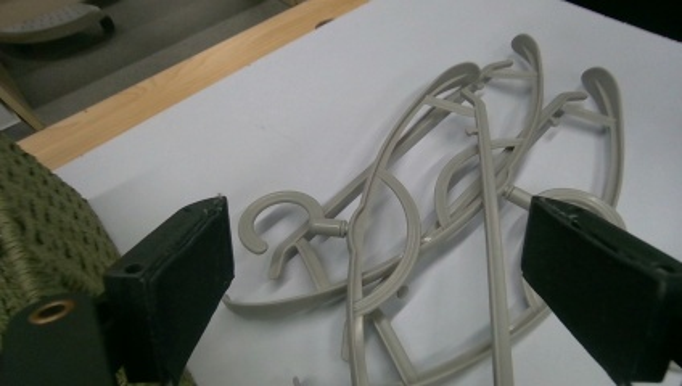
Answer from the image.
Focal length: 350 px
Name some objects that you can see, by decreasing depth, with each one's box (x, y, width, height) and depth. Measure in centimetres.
gray chair: [0, 3, 114, 40]; 137.1 cm
green woven basket: [0, 133, 119, 216]; 18.5 cm

